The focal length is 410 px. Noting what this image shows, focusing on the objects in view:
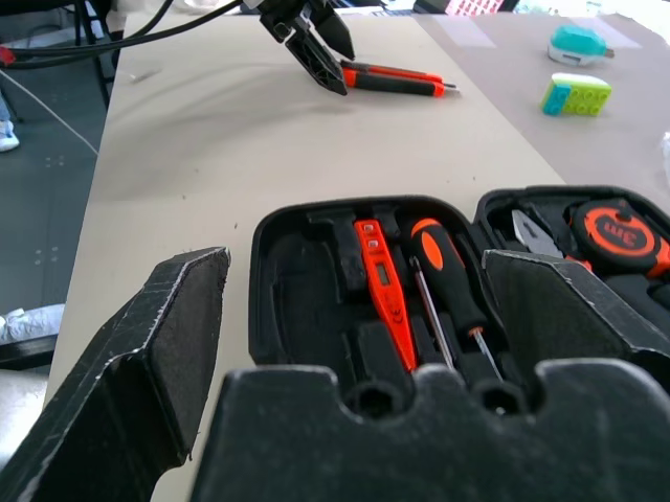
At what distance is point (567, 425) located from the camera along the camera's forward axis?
0.044 meters

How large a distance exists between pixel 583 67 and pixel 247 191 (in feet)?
1.584

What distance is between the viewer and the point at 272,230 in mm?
259

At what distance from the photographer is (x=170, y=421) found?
0.209 ft

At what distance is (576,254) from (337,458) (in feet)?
0.910

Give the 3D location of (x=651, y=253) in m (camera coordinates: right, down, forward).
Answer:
(0.205, 0.002, 0.266)

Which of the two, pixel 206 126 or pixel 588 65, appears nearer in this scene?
pixel 206 126

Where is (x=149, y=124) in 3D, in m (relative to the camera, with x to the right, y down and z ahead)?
(-0.161, -0.111, 0.367)

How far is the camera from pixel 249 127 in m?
0.375

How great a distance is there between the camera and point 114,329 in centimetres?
6.1

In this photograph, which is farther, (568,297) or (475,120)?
(475,120)

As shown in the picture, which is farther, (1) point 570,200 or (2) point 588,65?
(2) point 588,65

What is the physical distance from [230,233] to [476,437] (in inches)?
10.26

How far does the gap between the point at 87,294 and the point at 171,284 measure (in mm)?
213

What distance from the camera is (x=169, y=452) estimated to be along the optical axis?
66 millimetres

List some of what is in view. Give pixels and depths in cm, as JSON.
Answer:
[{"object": "black-and-orange screwdriver", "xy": [445, 267], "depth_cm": 25.1}, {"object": "slim orange screwdriver", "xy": [379, 288], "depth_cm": 23.9}]

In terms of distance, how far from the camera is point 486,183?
34.8cm

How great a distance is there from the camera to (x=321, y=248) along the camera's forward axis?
0.887ft
